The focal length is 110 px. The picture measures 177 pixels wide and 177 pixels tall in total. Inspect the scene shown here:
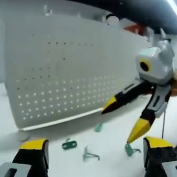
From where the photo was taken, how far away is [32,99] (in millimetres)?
321

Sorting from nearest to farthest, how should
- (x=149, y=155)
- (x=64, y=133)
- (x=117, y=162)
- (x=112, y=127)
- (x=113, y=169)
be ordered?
(x=149, y=155) < (x=113, y=169) < (x=117, y=162) < (x=64, y=133) < (x=112, y=127)

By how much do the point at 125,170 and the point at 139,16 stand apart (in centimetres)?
441.2

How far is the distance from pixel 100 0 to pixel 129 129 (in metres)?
3.253

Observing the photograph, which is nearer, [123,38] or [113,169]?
[113,169]

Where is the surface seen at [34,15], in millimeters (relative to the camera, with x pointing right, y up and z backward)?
(-161, 211, -246)

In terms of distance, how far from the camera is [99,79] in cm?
45.1

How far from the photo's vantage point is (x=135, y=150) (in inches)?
10.38

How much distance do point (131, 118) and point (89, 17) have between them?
3.269 metres

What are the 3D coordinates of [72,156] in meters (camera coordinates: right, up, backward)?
(-0.045, -0.178, -0.254)

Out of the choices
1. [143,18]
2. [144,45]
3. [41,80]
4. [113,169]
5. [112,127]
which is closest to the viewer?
[113,169]

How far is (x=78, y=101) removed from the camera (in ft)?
1.392

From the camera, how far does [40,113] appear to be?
0.349m

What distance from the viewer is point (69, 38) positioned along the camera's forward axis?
13.05 inches

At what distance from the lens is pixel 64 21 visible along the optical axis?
0.994ft

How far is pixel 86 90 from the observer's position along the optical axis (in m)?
0.430

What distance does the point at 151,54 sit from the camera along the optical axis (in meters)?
0.172

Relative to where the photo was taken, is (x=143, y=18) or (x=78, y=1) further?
(x=143, y=18)

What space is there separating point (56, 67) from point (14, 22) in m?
0.197

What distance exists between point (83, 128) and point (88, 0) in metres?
3.219

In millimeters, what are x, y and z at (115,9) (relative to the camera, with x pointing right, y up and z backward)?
(840, 2528, -2850)

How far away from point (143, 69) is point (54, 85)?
10.56 inches

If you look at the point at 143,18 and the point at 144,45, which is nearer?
the point at 144,45
